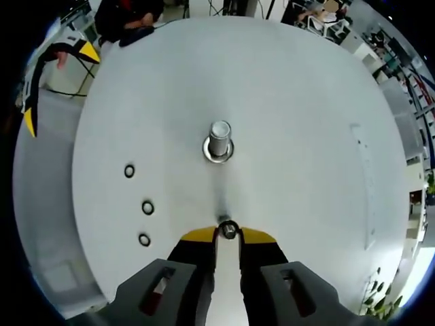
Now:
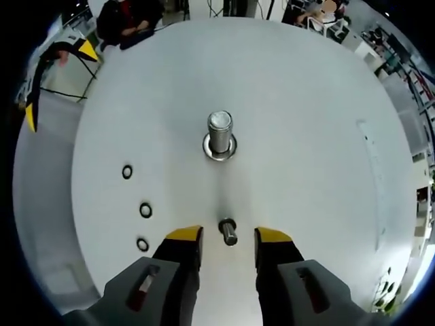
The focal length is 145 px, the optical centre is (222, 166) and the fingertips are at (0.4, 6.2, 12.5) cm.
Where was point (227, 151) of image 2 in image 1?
[225, 154]
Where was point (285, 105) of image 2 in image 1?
[282, 108]
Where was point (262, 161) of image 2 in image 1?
[257, 163]
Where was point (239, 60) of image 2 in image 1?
[239, 61]
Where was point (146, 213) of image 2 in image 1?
[148, 210]
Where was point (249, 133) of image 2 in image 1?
[246, 135]
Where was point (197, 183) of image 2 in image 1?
[196, 184]
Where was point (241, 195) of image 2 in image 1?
[237, 197]
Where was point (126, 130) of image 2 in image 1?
[127, 130]
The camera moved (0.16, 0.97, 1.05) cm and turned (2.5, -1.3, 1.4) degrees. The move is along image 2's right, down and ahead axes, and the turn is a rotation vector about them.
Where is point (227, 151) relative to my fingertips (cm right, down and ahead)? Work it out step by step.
Same point in image 1: (225, 154)
Lens distortion: small
Corrected for the turn = (225, 154) rotated by (-2.5, 1.3, -1.4) degrees = (228, 160)
Parallax in y = 160 - 151 = 9 px, too small to triangulate
Depth by eye: about 14.9 cm
Right of the camera = (x - centre x) * depth / focal length = (227 - 222) * 14.9 / 145 = 0.5 cm
Down from the camera = (y - centre y) * depth / focal length = (151 - 166) * 14.9 / 145 = -1.5 cm
From the fingertips = (right, down, depth) - fingertips = (0.5, -1.5, 14.9) - (0.4, 6.2, 12.5) = (0.1, -7.7, 2.4) cm
Between the fingers? no
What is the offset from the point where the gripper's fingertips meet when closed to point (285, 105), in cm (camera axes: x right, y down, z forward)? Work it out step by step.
Same point in image 1: (282, 108)
Lens distortion: too large to triangulate
Depth by eye: about 18.5 cm
Right of the camera: about 9.2 cm
Down from the camera: about -8.9 cm
From the fingertips = (right, down, depth) - fingertips = (9.2, -8.9, 18.5) - (0.4, 6.2, 12.5) = (8.8, -15.1, 6.0) cm
Between the fingers? no
